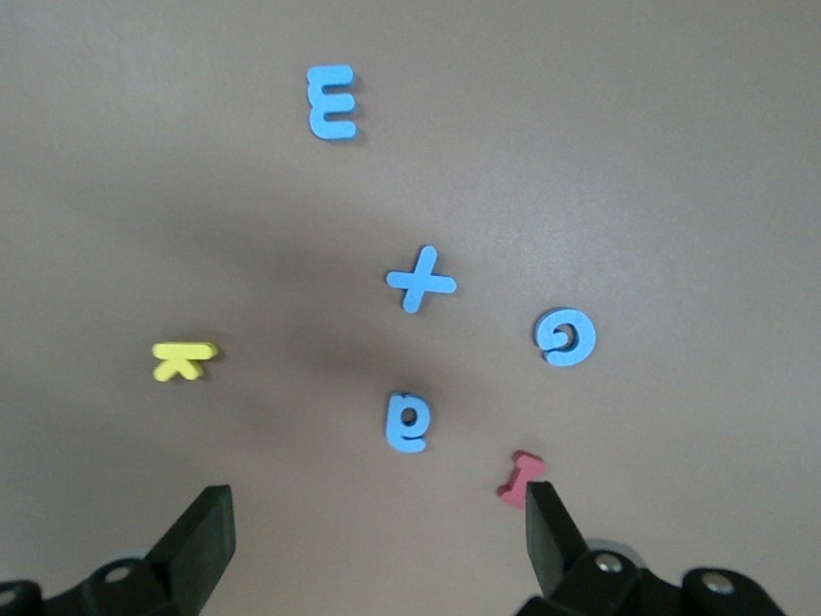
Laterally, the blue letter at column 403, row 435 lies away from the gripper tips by 6mm right.
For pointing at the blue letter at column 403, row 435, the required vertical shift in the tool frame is down.
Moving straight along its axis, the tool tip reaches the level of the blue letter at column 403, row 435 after 120mm.
